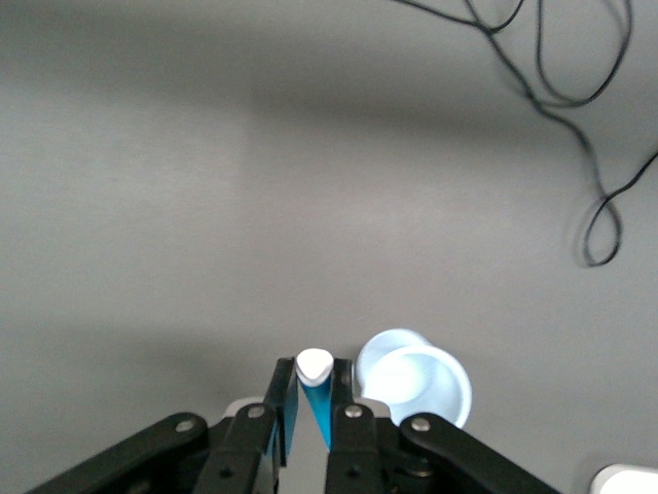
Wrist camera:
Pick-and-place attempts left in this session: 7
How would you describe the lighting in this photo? The lighting is dim and uneven, with soft shadows across the grey surface.
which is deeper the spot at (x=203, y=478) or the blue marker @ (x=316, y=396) the blue marker @ (x=316, y=396)
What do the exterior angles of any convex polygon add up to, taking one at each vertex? They always add up to 360 degrees.
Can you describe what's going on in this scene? A black two-fingered gripper holds a blue, marker-like object with a white end above a plain grey surface. A pale cup is next to it, and a thin dark cable is looped across the upper right. Part of a rounded white object shows in the lower right corner.
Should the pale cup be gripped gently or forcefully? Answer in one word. Gently
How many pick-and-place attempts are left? 7 attempts
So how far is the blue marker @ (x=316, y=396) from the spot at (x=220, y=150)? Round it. approx. 34 centimetres
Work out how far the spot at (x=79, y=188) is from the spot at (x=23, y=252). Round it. approx. 9 centimetres
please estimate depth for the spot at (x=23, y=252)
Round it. approx. 42 centimetres
